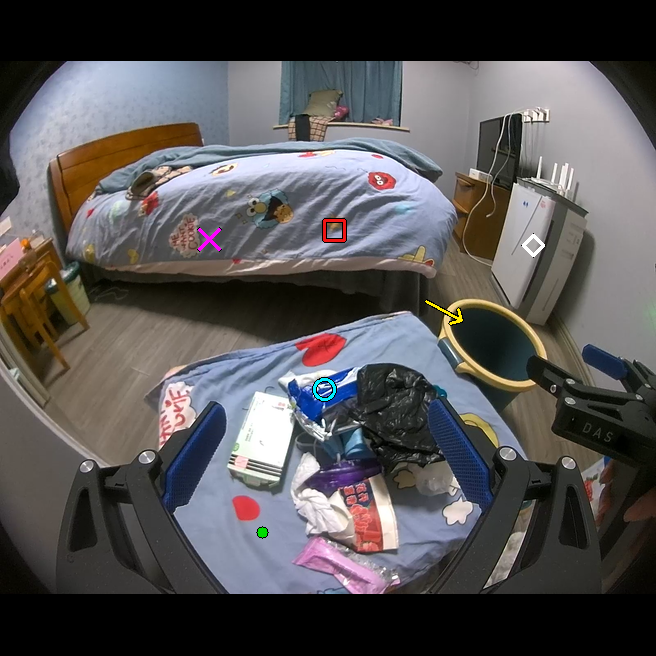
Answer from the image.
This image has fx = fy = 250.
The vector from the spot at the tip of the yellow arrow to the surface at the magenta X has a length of 0.77 metres.
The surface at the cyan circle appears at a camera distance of 0.31 metres.
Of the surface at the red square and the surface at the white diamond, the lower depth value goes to the surface at the red square.
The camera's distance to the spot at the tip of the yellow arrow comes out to 0.54 metres.
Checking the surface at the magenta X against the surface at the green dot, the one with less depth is the surface at the green dot.
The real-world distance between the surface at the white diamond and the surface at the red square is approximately 0.82 metres.
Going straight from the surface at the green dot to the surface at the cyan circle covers 0.20 metres.
